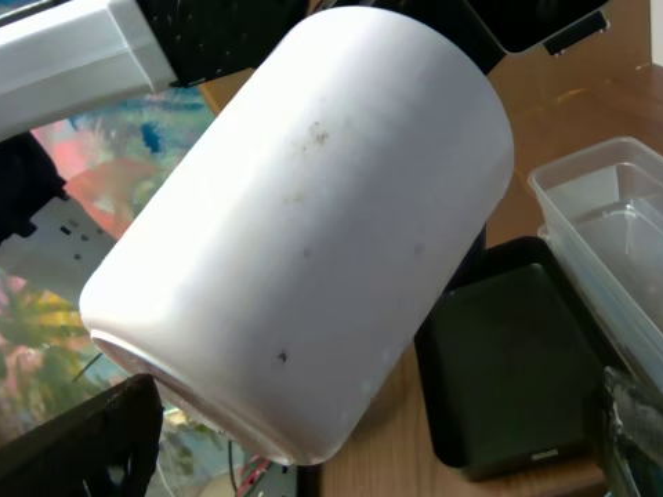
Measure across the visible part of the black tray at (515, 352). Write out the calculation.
Actual span ≈ 19.2 cm
Edges: (422, 379), (602, 333)
Span in the image = √((602 - 422)² + (379 - 333)²) = 186 px
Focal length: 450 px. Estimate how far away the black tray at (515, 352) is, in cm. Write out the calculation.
Distance from the camera = focal length × actual span / span in the image = 450 × 19.2 / 186 = 46.5 cm
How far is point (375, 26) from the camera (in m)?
0.130
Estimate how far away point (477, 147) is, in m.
0.132
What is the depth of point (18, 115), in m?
0.266
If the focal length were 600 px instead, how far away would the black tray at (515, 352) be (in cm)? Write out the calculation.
Distance from the camera = focal length × actual span / span in the image = 600 × 19.2 / 186 = 61.9 cm
